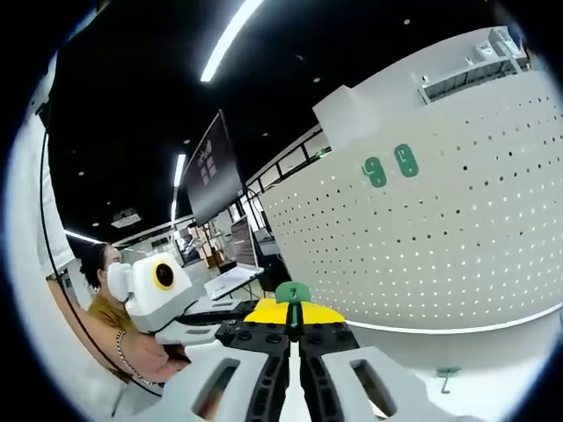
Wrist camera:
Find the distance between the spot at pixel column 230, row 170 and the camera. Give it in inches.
25.0 in, roughly.
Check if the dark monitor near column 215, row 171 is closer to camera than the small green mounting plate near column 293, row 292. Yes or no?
No.
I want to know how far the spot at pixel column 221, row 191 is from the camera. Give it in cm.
About 71.5 cm from the camera.
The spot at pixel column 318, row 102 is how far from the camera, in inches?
Maybe 112.3 in.
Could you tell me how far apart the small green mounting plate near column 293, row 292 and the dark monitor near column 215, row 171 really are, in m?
My estimate is 0.708 m.
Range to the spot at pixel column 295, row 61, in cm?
I'd say 181.8 cm.
